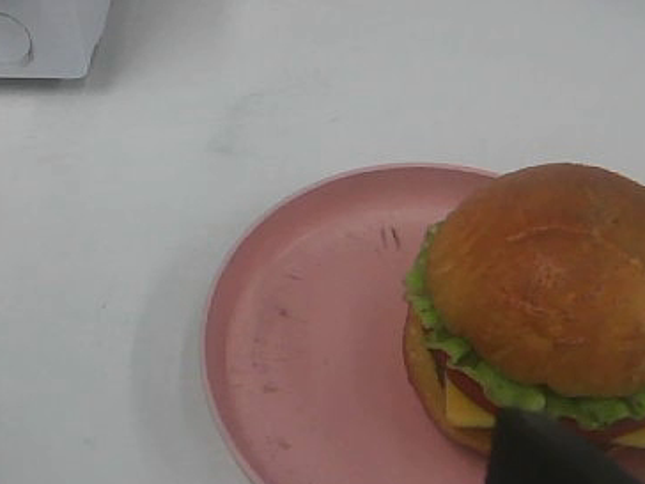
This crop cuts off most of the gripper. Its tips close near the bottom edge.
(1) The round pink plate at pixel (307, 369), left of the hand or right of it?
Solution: right
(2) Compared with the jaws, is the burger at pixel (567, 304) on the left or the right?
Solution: right
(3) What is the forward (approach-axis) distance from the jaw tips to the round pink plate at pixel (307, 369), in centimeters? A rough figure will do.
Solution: 25cm
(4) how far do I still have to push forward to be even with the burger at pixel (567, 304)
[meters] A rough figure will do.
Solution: 0.18m
